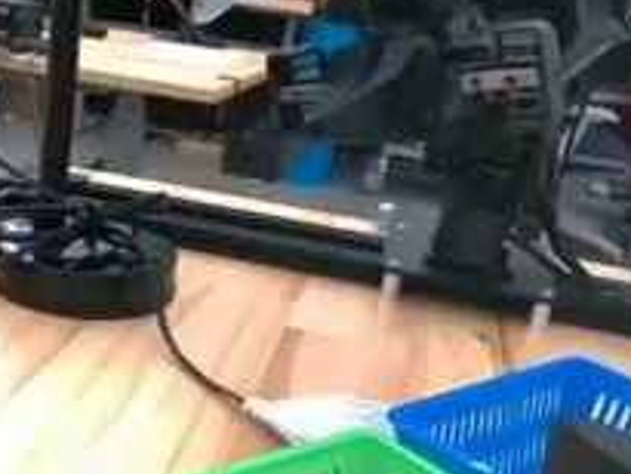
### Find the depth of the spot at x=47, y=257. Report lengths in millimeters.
629

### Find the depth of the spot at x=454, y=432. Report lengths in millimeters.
467

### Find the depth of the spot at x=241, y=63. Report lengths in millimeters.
2371

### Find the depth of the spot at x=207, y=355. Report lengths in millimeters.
597

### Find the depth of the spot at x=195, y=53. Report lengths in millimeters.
2429

